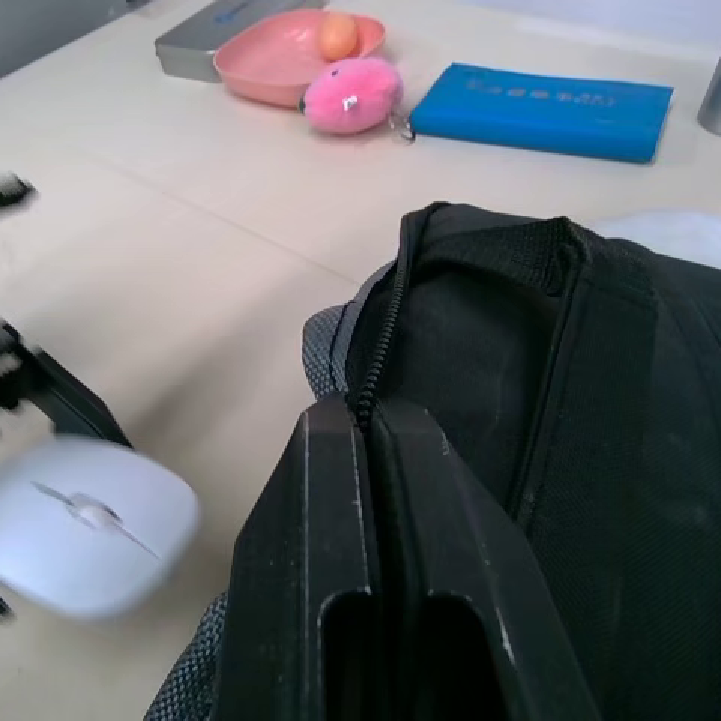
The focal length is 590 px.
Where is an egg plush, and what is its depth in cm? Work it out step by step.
Location: (358, 90)
Opposite edges: (320, 130), (388, 62)
Span in the image = √((388 − 320)² + (130 − 62)²) = 96 px
True span ≈ 7.3 cm
Depth = focal length × true span ÷ span in the image = 590 × 7.3 ÷ 96 = 44.9 cm
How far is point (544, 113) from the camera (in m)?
0.43
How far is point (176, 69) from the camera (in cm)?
57.7
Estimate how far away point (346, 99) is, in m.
0.44
